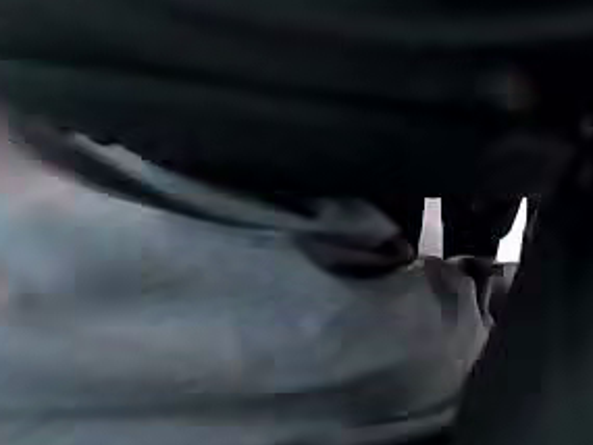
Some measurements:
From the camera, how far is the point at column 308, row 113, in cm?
6.6 centimeters.

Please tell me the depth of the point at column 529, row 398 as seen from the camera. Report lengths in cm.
6.5 centimeters.

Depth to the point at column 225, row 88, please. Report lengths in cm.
7.1 centimeters.

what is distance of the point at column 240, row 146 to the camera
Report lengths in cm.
7.8 centimeters.

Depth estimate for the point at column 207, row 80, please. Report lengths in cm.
7.1 centimeters.

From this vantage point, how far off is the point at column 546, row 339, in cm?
5.9 centimeters.

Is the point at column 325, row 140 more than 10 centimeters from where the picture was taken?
No.

